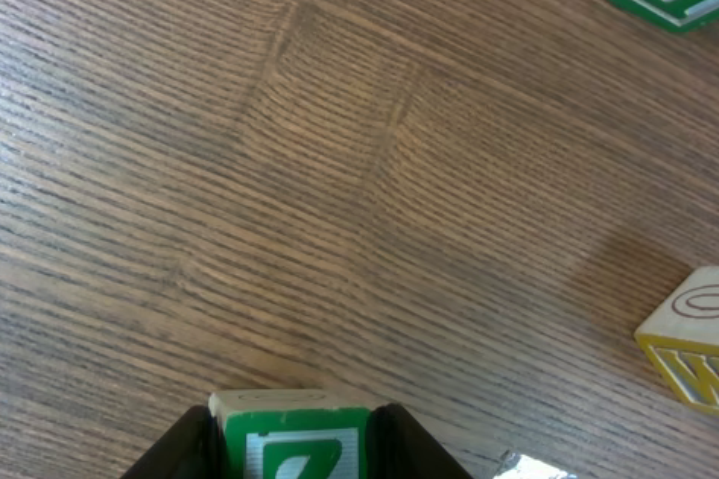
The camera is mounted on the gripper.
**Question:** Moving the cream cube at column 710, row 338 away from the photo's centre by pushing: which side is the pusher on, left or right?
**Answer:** Left.

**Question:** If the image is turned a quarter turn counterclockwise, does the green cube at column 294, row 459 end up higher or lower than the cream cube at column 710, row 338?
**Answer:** Lower.

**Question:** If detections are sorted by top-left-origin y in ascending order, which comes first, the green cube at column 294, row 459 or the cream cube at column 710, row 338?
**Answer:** The cream cube.

